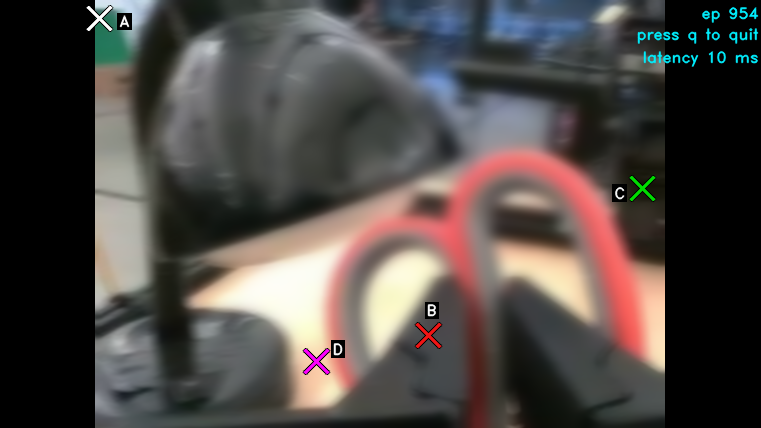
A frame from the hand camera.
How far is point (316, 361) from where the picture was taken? About 0.372 metres.
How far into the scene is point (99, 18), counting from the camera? Estimated at 5.714 metres.
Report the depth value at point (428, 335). Estimated at 0.078 metres.
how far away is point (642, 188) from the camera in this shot It's roughly 0.520 metres from the lens.
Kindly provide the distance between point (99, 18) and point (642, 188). About 6.390 metres, straight-line.
